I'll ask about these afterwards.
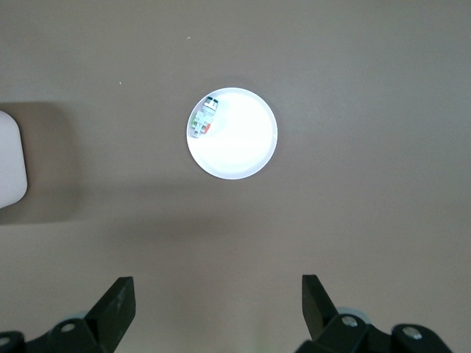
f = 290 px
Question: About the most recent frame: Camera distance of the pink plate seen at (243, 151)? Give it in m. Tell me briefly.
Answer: Roughly 0.594 m.

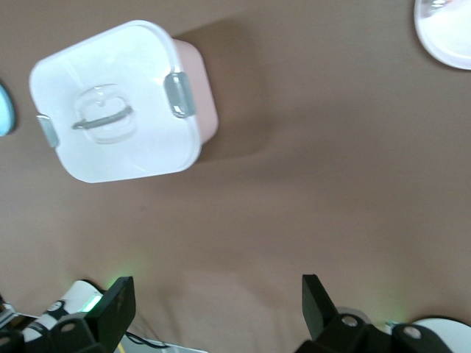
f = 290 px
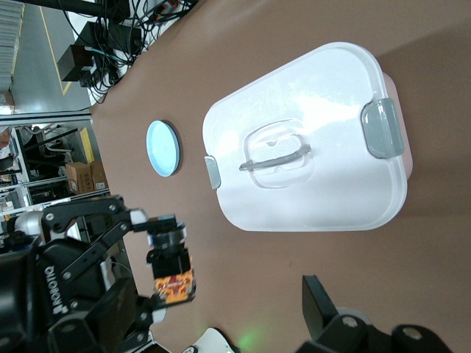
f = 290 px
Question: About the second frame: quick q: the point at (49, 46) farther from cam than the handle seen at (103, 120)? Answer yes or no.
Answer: Yes

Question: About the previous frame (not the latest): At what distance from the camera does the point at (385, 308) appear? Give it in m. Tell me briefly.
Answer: Approximately 0.606 m.

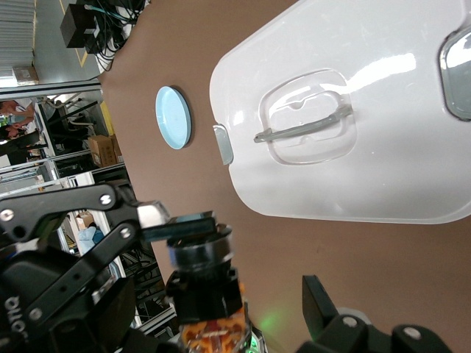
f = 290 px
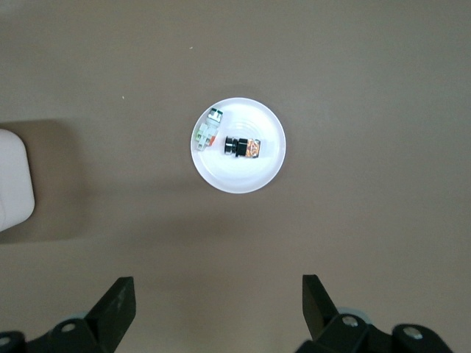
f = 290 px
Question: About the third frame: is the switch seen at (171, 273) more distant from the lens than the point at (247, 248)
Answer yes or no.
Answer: No

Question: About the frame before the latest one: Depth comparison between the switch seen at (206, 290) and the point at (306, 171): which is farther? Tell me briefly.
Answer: The point at (306, 171), I'd say.

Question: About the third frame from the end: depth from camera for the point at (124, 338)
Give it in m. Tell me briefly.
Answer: Depth: 0.239 m.

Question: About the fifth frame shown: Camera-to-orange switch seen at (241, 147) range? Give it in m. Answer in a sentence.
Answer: The camera is 0.540 m from the orange switch seen at (241, 147).

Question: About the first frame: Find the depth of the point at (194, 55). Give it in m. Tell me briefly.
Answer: Roughly 0.573 m.

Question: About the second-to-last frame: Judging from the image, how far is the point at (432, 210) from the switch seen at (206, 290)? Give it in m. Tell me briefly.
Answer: approx 0.208 m

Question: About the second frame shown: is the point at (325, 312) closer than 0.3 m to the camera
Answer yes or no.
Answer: Yes

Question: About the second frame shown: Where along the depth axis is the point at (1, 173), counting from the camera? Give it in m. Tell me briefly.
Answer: Looks like 0.960 m.

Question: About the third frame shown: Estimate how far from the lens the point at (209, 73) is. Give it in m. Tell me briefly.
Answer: 0.728 m.

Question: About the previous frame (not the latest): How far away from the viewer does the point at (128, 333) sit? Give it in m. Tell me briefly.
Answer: Looks like 0.189 m.

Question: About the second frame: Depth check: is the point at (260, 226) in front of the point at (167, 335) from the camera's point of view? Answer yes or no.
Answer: Yes

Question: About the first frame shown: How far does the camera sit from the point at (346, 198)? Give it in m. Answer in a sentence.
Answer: I'd estimate 0.609 m.

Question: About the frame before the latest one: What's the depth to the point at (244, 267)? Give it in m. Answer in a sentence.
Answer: It's roughly 0.805 m from the lens.

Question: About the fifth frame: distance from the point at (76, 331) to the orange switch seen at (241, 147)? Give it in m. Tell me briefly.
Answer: Just about 0.458 m.

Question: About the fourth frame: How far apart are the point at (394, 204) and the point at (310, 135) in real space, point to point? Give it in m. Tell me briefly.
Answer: Estimated: 0.114 m.

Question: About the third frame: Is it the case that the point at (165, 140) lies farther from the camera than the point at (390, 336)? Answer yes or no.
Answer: Yes

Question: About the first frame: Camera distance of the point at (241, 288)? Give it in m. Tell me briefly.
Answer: 0.637 m, roughly.

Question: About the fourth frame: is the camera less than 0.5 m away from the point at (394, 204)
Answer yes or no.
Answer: Yes

